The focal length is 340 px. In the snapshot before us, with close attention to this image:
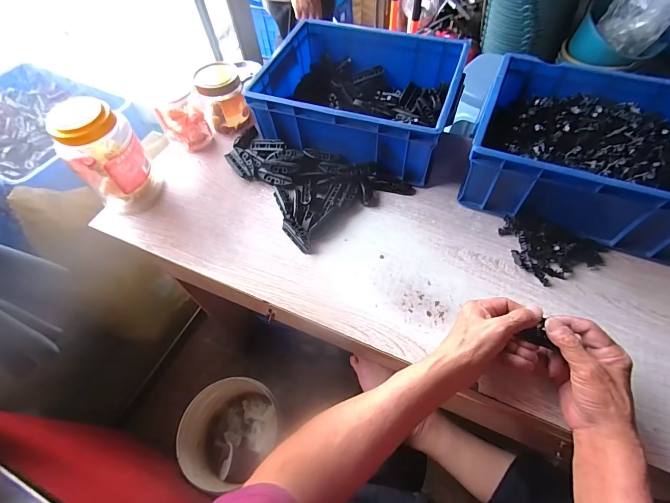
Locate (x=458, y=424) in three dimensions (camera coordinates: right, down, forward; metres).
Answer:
(0.207, 0.288, 0.572)

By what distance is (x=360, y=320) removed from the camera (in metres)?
0.485

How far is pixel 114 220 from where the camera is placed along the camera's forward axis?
62.2cm

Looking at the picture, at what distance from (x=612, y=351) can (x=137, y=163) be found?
0.711 m

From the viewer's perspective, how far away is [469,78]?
127.7cm

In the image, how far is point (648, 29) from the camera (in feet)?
3.870

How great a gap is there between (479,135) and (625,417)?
1.216 feet

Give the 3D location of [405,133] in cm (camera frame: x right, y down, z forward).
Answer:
(10.8, -18.1, 52.2)

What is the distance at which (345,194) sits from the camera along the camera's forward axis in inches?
23.07

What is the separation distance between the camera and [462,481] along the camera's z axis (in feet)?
1.786

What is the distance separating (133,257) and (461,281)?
100.6cm

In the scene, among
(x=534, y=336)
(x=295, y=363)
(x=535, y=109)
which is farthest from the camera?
(x=295, y=363)

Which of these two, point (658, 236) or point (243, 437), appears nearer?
point (658, 236)

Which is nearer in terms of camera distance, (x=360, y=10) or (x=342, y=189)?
(x=342, y=189)

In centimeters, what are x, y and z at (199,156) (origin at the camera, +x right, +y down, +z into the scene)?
(-27.1, -19.1, 69.0)

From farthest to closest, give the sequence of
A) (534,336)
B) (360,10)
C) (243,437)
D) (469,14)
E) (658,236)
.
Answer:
(360,10) → (469,14) → (243,437) → (658,236) → (534,336)

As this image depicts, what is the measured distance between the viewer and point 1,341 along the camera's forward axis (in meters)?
0.553

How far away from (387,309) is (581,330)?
0.753ft

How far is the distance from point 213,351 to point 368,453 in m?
1.006

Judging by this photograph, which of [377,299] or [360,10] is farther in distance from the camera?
[360,10]

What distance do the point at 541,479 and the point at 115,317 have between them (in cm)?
115.7

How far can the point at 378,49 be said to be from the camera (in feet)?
2.287

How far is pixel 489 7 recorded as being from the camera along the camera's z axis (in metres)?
1.386
